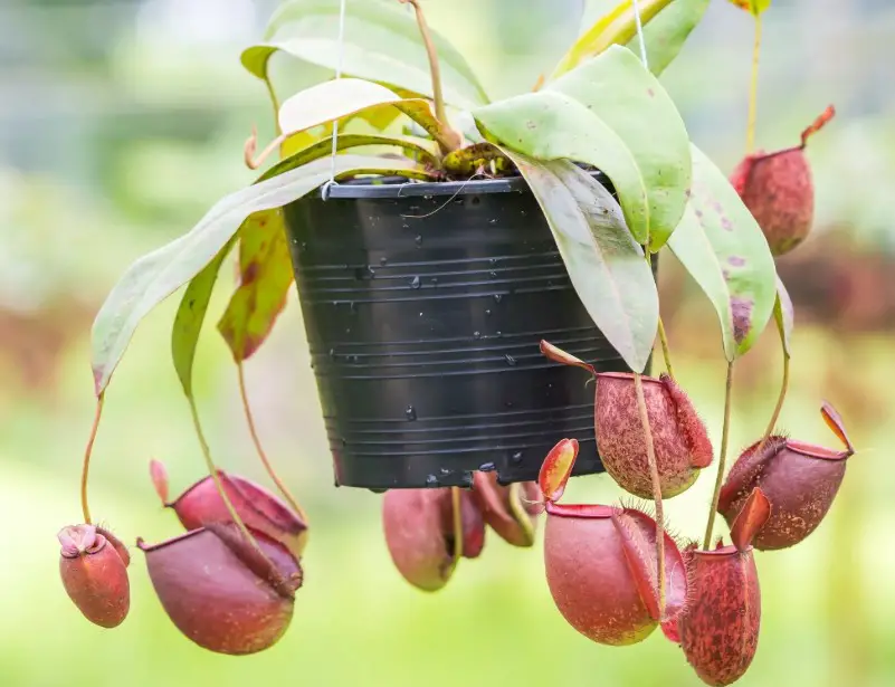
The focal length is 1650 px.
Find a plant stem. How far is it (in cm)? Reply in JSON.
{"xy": [656, 489], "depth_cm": 57.9}
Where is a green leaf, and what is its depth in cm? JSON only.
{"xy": [202, 249], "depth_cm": 66.2}
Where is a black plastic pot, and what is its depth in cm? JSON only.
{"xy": [443, 333], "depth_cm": 68.9}
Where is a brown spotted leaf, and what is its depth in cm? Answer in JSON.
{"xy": [726, 257], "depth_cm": 65.6}
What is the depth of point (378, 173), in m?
0.72
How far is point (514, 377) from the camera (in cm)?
69.0
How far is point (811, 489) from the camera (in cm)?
64.9
